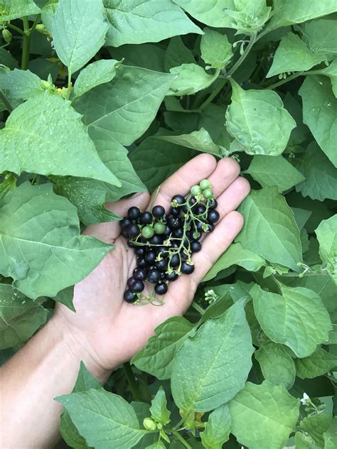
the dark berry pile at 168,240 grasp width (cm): 7
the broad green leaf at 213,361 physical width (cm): 5
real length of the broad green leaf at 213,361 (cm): 9
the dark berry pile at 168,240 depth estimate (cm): 55
